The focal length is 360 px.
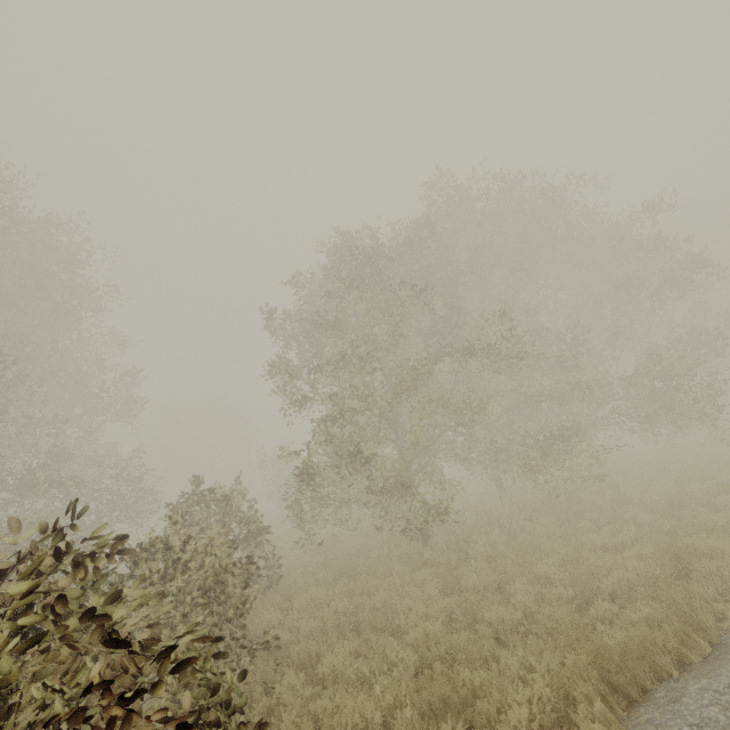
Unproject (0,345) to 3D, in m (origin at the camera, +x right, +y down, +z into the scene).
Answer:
(-13.85, -0.76, 13.88)

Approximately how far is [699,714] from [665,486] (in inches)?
411

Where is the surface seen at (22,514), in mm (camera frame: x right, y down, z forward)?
(-12267, 5368, 13062)

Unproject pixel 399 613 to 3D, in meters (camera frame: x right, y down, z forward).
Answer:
(0.68, 4.82, 7.10)

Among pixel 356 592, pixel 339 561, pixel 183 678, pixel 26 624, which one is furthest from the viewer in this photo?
pixel 339 561

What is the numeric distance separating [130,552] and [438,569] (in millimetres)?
7300

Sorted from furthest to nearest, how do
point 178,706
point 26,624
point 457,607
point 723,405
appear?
point 723,405 > point 457,607 > point 178,706 > point 26,624

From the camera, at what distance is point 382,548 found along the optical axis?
38.1 feet

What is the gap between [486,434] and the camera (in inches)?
646

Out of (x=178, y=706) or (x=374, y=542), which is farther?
(x=374, y=542)

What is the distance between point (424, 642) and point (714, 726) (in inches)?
154

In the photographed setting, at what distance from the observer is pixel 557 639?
5352 mm

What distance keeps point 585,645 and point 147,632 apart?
16.7ft

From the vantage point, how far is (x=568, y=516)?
11359mm

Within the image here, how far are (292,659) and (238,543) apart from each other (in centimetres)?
472

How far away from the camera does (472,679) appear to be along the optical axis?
4.99 meters

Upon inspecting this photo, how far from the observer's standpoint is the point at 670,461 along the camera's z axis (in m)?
14.7

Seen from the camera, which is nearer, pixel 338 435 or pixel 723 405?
pixel 338 435

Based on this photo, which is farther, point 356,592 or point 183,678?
point 356,592

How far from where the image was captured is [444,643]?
614 cm

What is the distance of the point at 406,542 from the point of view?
11617 mm

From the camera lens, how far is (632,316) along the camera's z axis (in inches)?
626
